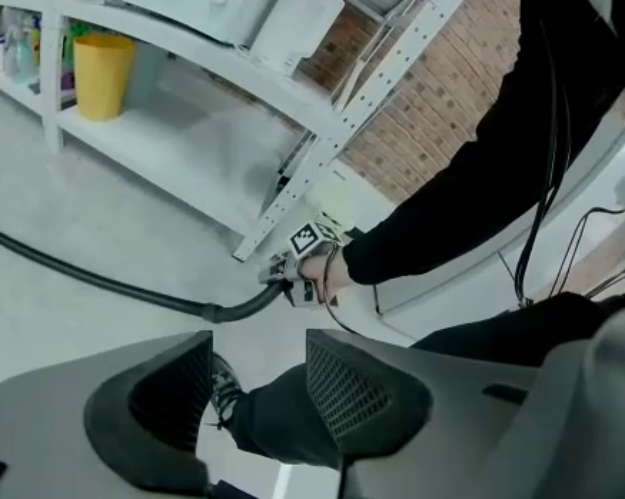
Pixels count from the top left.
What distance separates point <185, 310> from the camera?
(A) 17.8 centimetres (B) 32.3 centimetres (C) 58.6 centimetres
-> C
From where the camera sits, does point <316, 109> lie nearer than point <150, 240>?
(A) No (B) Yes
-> B
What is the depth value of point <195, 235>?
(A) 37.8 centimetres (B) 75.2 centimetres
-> B
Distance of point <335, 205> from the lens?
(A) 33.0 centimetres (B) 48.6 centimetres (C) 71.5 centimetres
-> C
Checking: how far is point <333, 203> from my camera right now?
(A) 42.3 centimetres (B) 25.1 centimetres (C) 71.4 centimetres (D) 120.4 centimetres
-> C
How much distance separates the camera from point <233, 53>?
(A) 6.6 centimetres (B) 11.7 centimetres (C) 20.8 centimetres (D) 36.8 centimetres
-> D
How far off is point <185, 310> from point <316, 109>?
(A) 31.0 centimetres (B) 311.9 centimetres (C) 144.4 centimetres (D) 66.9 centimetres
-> D
